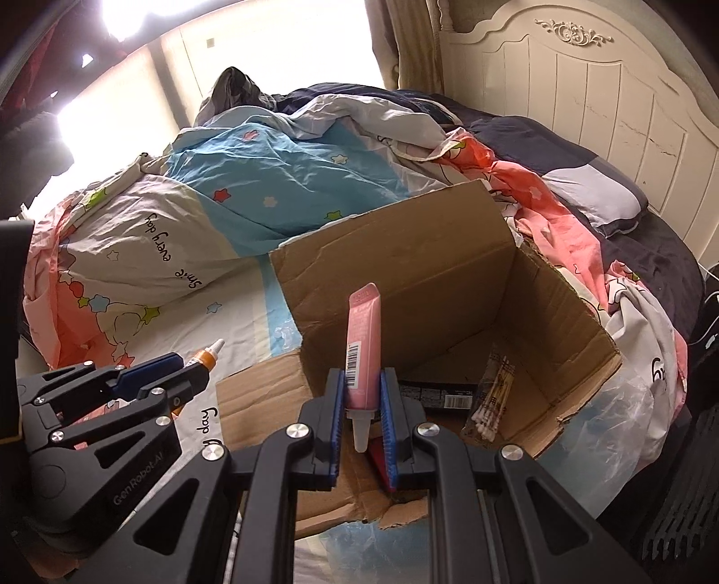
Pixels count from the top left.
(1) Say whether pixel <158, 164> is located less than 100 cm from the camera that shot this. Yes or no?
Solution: yes
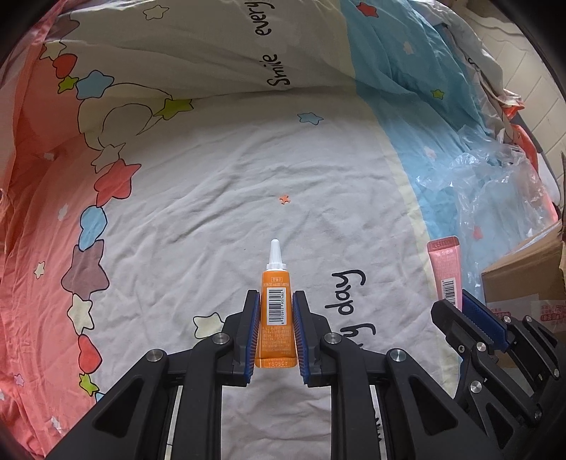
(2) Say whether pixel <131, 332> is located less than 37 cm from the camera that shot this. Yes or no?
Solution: yes
